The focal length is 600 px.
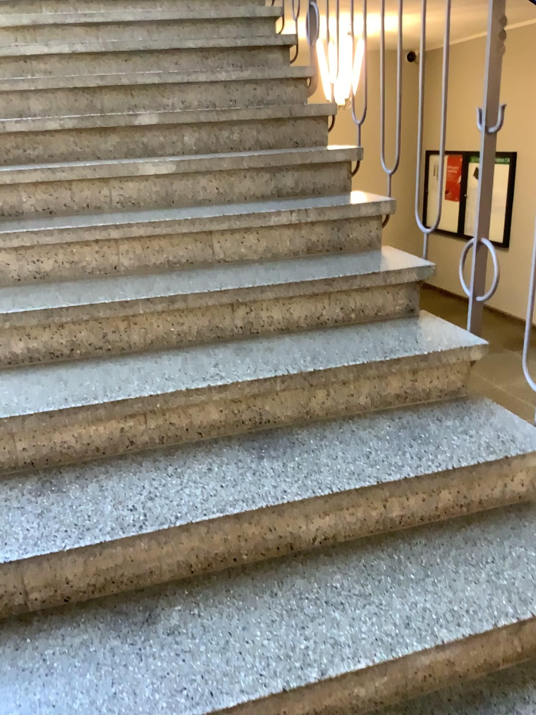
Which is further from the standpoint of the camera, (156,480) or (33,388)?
(33,388)

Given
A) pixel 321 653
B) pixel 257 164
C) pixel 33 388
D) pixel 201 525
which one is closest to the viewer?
pixel 321 653

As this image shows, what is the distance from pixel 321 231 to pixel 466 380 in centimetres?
71

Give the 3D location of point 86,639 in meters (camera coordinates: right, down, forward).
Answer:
(-0.35, 0.57, 1.17)

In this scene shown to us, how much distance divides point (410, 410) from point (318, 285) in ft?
1.50

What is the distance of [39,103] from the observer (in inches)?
97.9

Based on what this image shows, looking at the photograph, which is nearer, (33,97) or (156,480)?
(156,480)

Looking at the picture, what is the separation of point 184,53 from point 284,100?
0.56 m

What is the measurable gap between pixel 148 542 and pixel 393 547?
0.56 m

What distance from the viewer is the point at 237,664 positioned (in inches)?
42.7

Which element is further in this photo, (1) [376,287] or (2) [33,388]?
(1) [376,287]

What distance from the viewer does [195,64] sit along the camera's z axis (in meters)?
2.63

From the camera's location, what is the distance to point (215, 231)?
1977 mm

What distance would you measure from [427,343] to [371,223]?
2.04ft

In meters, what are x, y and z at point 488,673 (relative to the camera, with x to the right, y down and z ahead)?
(0.45, 0.66, 1.23)

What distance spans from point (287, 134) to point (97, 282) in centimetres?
109

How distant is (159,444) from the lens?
153cm

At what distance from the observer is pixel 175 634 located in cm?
117

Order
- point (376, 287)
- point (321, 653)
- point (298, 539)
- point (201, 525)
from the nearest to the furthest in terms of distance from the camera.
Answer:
point (321, 653), point (201, 525), point (298, 539), point (376, 287)

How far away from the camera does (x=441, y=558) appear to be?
4.37 ft

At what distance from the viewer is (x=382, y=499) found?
4.53 feet

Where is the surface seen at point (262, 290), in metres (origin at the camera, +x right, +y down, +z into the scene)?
(-0.01, -0.17, 1.77)

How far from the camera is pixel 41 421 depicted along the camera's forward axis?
142cm
